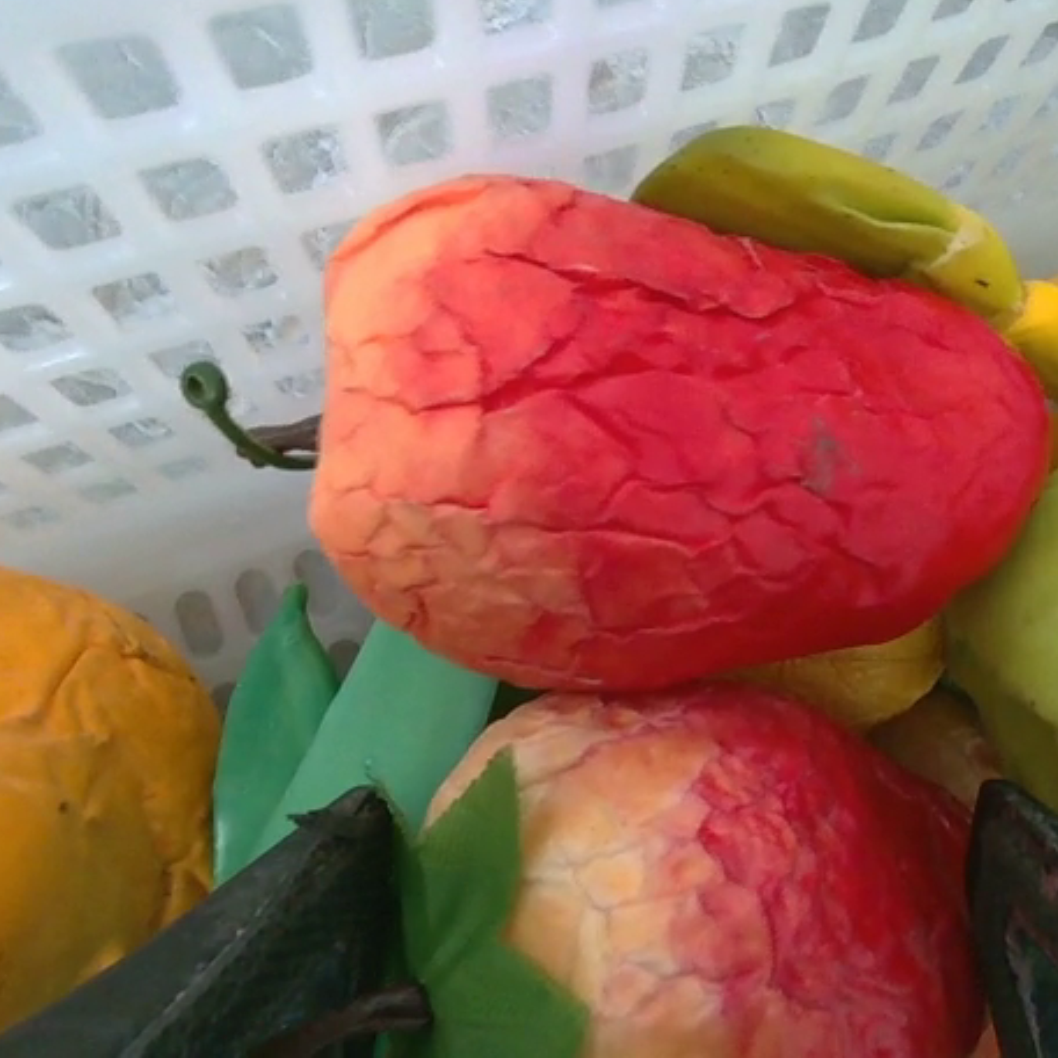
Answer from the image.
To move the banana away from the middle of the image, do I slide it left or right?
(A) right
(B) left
A
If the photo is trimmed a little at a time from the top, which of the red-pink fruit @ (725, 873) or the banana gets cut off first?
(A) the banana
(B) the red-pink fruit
A
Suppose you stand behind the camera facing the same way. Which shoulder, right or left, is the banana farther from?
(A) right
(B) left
B
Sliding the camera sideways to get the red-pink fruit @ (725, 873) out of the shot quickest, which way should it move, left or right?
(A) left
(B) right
A
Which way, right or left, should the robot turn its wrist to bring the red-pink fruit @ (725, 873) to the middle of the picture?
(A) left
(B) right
B
